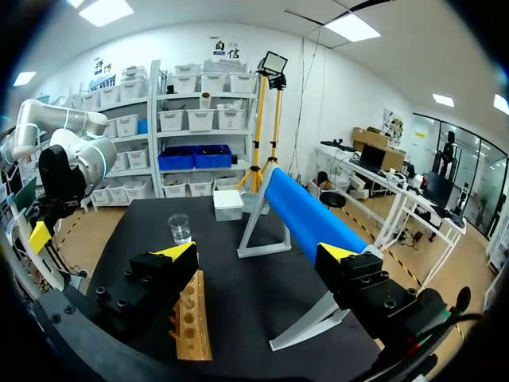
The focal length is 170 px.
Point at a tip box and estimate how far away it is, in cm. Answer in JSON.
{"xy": [228, 204], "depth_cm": 60.1}
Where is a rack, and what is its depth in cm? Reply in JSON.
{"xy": [192, 319], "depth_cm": 20.7}
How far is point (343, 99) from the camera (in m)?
2.50
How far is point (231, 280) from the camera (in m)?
0.38
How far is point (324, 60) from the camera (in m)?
2.12
